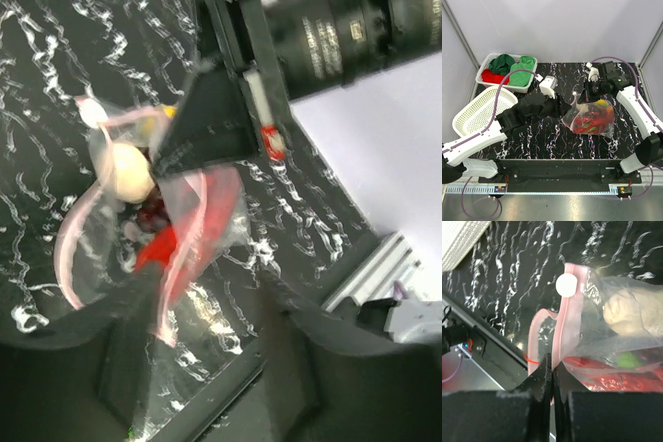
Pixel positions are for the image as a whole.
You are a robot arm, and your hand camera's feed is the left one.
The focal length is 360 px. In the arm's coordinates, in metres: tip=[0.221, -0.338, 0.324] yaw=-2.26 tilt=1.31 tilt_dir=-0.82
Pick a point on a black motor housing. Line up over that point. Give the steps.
Black motor housing: at (350, 37)
Going straight down, the gripper lands at: (86, 338)
Gap right in the image ≈ 0.055 m
Gap up in the image ≈ 0.118 m
Image right, in the arm's axes = (cos(yaw), sin(yaw)) = (cos(-2.26), sin(-2.26)) = (-0.636, -0.772)
Image up, in the arm's axes = (-sin(yaw), cos(yaw)) = (0.772, -0.636)
Move = gap right × image right + gap up × image up = 0.055 × (-0.636, -0.772) + 0.118 × (0.772, -0.636) = (0.056, -0.118) m
Target = tip + move = (0.221, -0.338) + (0.056, -0.118) = (0.277, -0.456) m
Distance to move = √(0.056² + (-0.118)²) = 0.131 m
Already lined up (within 0.02 m)? 0.131 ≥ 0.02, so no
